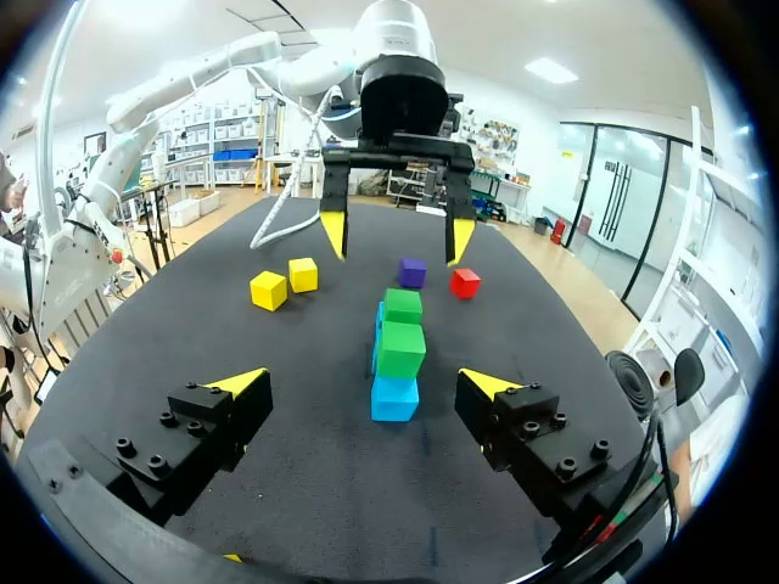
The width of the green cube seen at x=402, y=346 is 0.031 metres.
